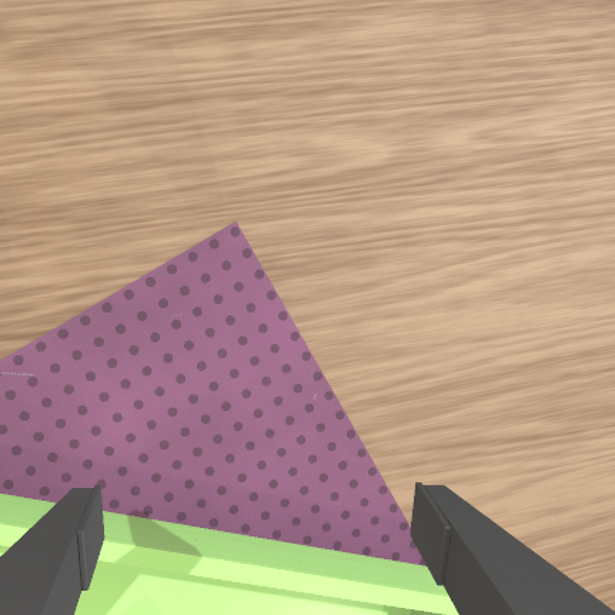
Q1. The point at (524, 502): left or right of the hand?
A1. right

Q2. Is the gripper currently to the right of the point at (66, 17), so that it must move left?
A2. Yep.

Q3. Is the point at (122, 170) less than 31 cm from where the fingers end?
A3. Yep.

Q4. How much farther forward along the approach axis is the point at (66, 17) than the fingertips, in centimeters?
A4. 11

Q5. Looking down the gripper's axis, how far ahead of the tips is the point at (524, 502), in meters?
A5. 0.10

